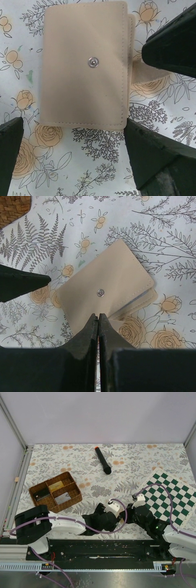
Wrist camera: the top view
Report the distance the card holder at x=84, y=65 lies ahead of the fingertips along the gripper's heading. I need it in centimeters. 3.1 cm
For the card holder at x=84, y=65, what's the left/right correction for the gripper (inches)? right by 0.4 in
